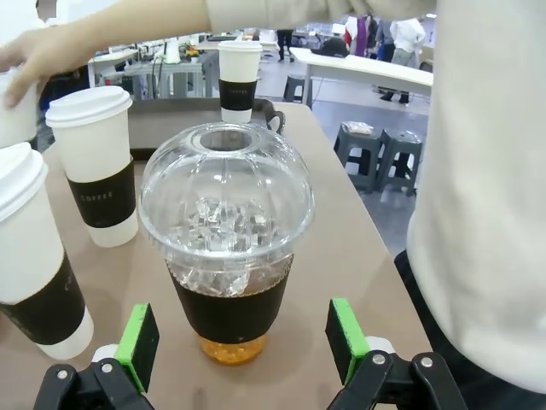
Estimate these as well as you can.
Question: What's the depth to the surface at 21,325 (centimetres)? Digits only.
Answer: 15.9

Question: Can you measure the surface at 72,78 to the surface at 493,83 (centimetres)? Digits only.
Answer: 313.4

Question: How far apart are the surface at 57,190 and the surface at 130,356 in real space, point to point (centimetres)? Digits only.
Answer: 44.0

